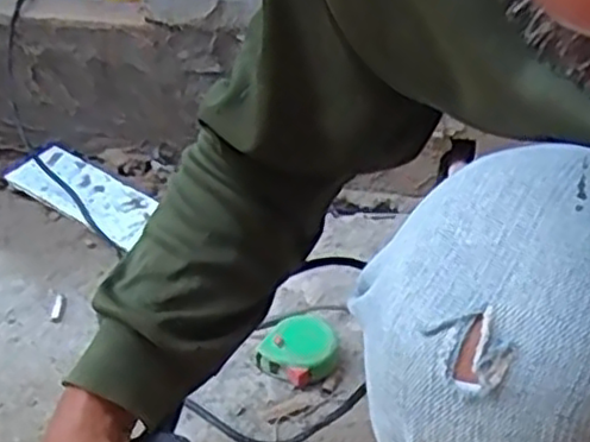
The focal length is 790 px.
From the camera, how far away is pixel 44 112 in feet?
3.267

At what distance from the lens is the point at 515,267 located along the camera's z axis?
22.4 cm

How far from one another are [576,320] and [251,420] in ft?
1.682

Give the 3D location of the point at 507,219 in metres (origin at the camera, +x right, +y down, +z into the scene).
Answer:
(0.063, -0.001, 0.233)

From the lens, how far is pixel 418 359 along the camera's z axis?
9.05 inches

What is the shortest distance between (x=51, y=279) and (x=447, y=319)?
68.7 cm

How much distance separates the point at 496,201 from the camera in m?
0.239

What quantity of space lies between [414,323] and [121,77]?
0.792 meters

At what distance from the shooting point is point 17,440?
67.4cm

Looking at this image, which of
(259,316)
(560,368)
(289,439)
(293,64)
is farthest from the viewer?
(289,439)

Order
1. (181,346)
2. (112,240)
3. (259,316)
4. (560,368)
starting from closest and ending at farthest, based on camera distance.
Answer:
(560,368)
(181,346)
(259,316)
(112,240)

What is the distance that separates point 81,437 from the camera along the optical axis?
0.442 metres

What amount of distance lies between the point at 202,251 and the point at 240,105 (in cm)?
9.1

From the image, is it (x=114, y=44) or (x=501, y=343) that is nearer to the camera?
(x=501, y=343)

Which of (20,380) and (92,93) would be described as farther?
(92,93)

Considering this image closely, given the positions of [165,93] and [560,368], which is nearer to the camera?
[560,368]

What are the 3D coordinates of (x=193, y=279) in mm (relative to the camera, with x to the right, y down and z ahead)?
(-61, 35, 473)

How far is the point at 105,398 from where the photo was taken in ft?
1.468

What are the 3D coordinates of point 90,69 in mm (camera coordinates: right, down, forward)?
(-246, -183, 953)

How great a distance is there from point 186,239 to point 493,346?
0.935 ft

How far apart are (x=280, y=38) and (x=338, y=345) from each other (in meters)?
0.419

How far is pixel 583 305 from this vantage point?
0.697 feet

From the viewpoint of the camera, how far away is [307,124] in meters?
0.408
